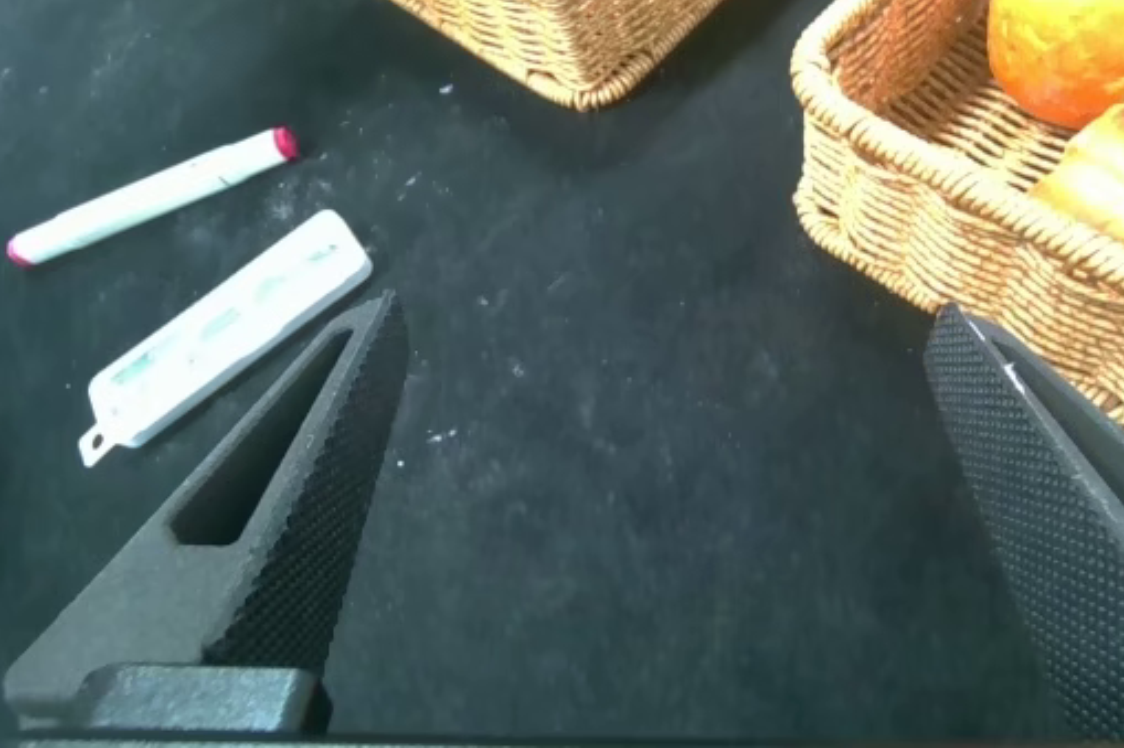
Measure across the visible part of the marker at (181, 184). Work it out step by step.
True span ≈ 15.6 cm
Edge pixels: (8, 255), (294, 139)
Span in the image = √((294 − 8)² + (255 − 139)²) = 309 px
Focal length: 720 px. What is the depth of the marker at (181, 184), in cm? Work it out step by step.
Depth = focal length × true span / span in the image = 720 × 15.6 / 309 = 36.3 cm
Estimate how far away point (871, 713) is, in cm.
19.5
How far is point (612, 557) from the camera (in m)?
0.230
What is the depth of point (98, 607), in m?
0.070
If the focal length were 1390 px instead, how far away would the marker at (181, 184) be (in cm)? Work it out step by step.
Depth = focal length × true span / span in the image = 1390 × 15.6 / 309 = 70.2 cm
